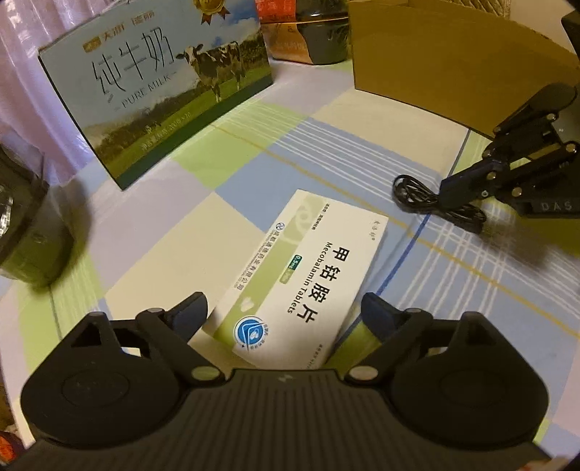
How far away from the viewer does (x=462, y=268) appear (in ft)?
0.54

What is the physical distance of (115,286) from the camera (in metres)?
0.20

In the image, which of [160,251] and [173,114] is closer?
[160,251]

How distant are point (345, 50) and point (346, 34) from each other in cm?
3.4

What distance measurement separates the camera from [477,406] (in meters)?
0.04

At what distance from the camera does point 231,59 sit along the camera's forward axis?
301 mm

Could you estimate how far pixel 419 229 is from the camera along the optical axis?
191mm

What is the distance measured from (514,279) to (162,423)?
0.23 metres

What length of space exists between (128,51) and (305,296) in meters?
0.29

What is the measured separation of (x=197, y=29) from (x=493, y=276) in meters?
0.38

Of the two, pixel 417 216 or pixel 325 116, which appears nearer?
pixel 417 216

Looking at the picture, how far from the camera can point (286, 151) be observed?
0.880ft

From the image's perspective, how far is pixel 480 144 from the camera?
23.5 centimetres

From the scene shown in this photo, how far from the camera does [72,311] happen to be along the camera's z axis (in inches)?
7.64

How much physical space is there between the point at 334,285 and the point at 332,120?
0.704 feet

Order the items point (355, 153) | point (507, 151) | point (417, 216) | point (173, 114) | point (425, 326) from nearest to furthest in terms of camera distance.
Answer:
1. point (425, 326)
2. point (507, 151)
3. point (417, 216)
4. point (355, 153)
5. point (173, 114)

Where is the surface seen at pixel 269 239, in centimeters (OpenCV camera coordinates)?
(-1.0, 0.6, 17.7)

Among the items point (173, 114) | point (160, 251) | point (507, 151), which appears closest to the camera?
point (507, 151)

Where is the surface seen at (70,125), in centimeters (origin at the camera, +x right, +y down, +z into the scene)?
(-92.9, -45.4, 82.6)

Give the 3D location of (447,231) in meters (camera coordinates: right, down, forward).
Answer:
(0.126, 0.000, 0.185)

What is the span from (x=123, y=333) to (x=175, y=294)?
0.373 ft

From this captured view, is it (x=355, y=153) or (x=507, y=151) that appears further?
(x=355, y=153)

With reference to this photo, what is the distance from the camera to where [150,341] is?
0.07m
